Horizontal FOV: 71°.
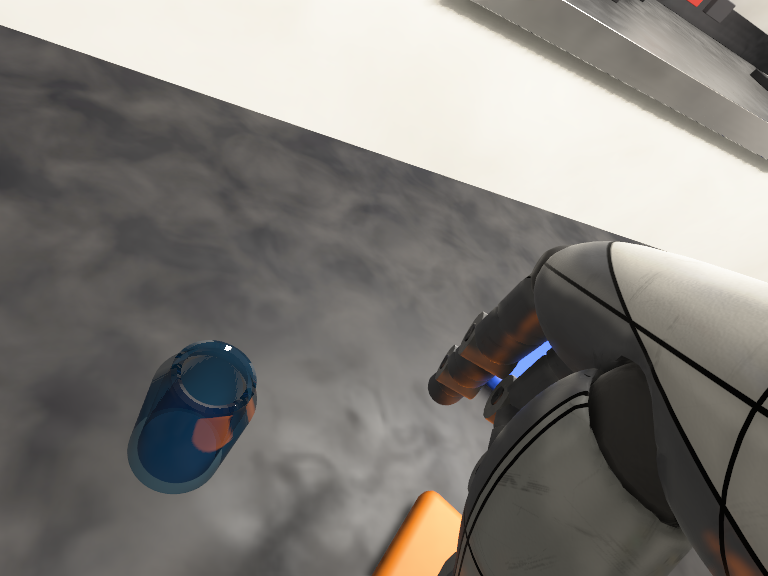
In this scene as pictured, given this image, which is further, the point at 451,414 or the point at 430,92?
the point at 430,92

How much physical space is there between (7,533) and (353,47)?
803mm

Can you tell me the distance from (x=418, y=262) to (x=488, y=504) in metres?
0.29

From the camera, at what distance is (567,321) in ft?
0.35

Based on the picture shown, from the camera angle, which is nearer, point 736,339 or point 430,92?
point 736,339

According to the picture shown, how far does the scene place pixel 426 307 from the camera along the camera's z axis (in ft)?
1.14

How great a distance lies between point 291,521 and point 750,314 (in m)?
0.20

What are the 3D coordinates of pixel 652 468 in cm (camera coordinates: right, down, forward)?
(3.7, 2.5, 7.4)

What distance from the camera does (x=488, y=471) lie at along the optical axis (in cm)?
9.2

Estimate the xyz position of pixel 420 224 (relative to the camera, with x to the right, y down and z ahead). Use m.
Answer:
(0.027, -0.047, 0.403)

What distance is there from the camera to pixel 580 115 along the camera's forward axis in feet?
3.31

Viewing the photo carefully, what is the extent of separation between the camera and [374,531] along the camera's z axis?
23.4 cm

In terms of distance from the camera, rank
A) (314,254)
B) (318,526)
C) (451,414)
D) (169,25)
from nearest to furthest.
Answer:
1. (318,526)
2. (451,414)
3. (314,254)
4. (169,25)

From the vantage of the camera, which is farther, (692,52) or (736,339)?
(692,52)

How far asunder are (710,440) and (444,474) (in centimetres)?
22.2

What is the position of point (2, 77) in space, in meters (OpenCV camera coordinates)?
(-0.209, -0.115, 0.295)

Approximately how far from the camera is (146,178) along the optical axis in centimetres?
29.9

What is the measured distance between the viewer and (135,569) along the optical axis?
0.18 m

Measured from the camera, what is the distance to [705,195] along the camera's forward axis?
1245 mm

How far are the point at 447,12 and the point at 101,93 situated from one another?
63.3 cm

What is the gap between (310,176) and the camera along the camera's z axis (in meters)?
0.37

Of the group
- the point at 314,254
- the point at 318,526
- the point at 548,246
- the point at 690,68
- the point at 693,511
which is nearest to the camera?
the point at 693,511

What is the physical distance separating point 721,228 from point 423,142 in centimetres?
86.2
